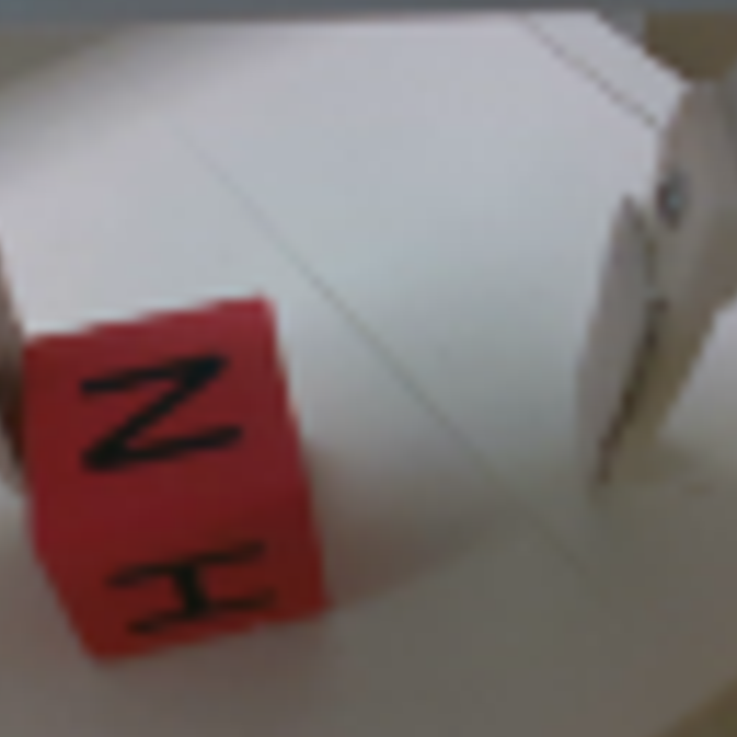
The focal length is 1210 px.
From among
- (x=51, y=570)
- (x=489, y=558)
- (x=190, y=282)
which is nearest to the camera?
(x=51, y=570)

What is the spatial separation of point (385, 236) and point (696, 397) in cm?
6.2

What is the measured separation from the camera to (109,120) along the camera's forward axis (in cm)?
24.1

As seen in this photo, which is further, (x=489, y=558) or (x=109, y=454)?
(x=489, y=558)

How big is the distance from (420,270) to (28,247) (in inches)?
2.83

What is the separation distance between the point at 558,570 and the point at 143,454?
6.5 centimetres

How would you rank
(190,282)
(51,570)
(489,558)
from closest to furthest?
(51,570)
(489,558)
(190,282)

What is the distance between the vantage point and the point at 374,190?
226 millimetres

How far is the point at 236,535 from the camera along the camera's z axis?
154mm

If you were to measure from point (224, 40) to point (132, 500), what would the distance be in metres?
0.137

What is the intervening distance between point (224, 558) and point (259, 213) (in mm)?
86

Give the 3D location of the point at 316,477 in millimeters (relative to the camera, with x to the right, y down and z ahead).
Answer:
(-8, 17, 189)

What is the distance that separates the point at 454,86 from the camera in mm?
242

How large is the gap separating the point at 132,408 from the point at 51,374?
14 millimetres

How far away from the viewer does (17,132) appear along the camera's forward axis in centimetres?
24.1

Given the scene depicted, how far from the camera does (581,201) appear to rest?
221mm

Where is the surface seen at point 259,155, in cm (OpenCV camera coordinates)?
(-2.1, -4.1, 23.3)

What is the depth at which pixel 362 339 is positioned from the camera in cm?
20.5

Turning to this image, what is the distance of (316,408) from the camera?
19.7cm

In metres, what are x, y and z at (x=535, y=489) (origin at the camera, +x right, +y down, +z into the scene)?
(0.026, 0.019, 0.186)

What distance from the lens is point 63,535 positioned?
14.6 centimetres

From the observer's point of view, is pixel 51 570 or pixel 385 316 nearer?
pixel 51 570

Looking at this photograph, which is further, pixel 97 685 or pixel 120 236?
pixel 120 236
